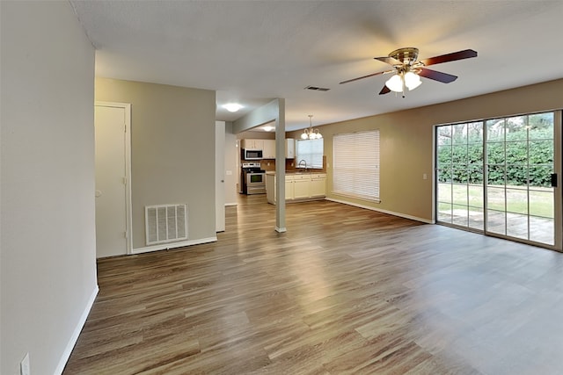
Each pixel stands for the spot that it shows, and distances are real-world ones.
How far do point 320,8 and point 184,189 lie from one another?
10.5 feet

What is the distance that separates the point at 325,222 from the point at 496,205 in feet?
10.0

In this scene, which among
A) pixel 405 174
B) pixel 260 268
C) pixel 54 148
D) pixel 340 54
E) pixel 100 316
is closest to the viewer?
pixel 54 148

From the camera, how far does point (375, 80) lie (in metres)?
3.97

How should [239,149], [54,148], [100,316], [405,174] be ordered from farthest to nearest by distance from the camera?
[239,149], [405,174], [100,316], [54,148]

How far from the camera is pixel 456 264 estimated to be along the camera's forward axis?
360cm

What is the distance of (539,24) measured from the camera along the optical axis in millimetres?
2391

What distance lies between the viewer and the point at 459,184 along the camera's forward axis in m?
5.41

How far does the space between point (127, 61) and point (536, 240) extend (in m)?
6.24

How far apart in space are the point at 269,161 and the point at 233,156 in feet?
9.50

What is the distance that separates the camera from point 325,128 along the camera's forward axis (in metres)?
8.98

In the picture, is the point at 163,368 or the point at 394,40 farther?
the point at 394,40

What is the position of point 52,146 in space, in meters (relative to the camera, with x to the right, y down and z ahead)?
(-1.40, -0.25, 1.72)

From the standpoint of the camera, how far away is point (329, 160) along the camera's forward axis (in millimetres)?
9047

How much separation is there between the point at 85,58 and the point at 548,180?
6.06 meters

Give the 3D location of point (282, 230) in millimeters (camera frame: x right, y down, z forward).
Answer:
(25, 808, 5285)

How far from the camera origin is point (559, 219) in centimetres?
411

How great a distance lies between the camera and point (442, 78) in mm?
2850

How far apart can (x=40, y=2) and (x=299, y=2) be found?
1.58 meters

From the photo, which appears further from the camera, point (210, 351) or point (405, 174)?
point (405, 174)

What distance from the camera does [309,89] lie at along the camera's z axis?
4480mm

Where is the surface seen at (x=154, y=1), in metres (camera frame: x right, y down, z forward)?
(-0.92, -1.35, 2.03)

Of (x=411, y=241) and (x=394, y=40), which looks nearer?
(x=394, y=40)
